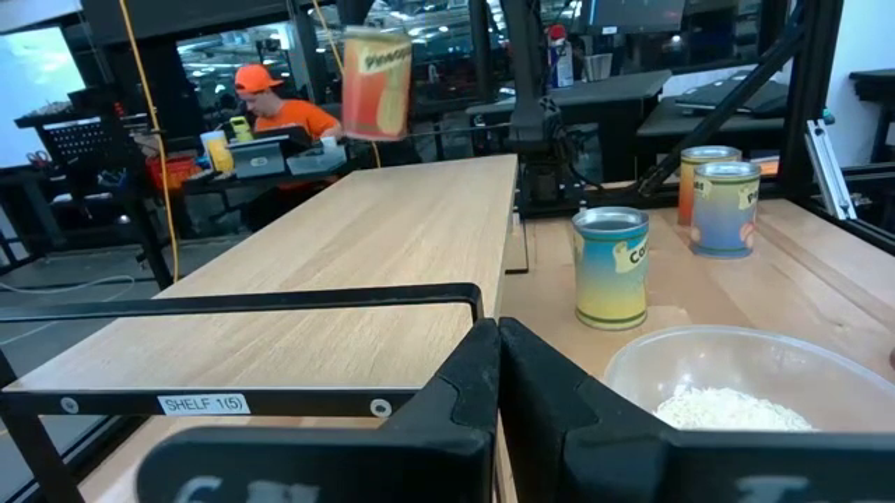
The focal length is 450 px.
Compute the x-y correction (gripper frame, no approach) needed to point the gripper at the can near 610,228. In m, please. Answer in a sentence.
Shift 0.129 m right and 0.058 m down.
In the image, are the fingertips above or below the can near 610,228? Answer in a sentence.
In the image, the fingertips are below the can near 610,228.
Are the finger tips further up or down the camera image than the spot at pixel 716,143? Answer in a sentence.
In the camera image, the finger tips appear further down.
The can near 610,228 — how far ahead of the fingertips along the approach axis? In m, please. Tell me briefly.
The can near 610,228: 0.287 m.
